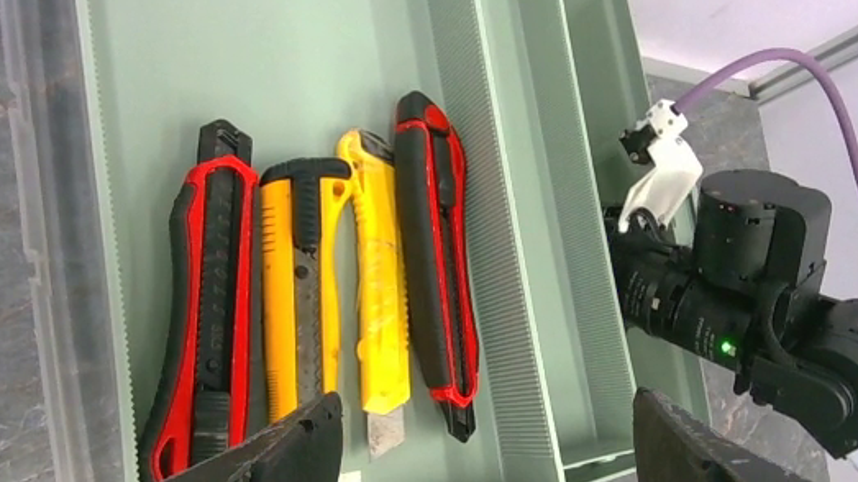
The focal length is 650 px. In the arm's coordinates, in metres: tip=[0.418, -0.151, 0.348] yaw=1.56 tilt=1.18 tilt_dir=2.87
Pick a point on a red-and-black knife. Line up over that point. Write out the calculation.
Red-and-black knife: at (429, 151)
Where the gripper would land: (218, 457)
Gap right in the image ≈ 0.038 m
Gap up in the image ≈ 0.130 m
Image right, in the arm's axes = (cos(yaw), sin(yaw)) = (cos(1.56), sin(1.56)) = (0.011, 1.000)
Image up, in the arm's axes = (-sin(yaw), cos(yaw)) = (-1.000, 0.011)
Move = gap right × image right + gap up × image up = 0.038 × (0.011, 1.000) + 0.130 × (-1.000, 0.011) = (-0.130, 0.039) m
Target = tip + move = (0.418, -0.151) + (-0.130, 0.039) = (0.288, -0.112) m
Length of the move = √((-0.130)² + 0.039²) = 0.136 m
Lined up already (within 0.02 m)? 0.136 ≥ 0.02, so no
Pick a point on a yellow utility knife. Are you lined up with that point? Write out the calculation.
Yellow utility knife: at (366, 153)
Where the gripper would land: (218, 457)
Gap right in the image ≈ 0.015 m
Gap up in the image ≈ 0.129 m
Image right, in the arm's axes = (cos(yaw), sin(yaw)) = (cos(1.56), sin(1.56)) = (0.011, 1.000)
Image up, in the arm's axes = (-sin(yaw), cos(yaw)) = (-1.000, 0.011)
Move = gap right × image right + gap up × image up = 0.015 × (0.011, 1.000) + 0.129 × (-1.000, 0.011) = (-0.129, 0.016) m
Target = tip + move = (0.418, -0.151) + (-0.129, 0.016) = (0.289, -0.135) m
Length of the move = √((-0.129)² + 0.016²) = 0.130 m
Lined up (within 0.02 m)? 0.130 ≥ 0.02, so no
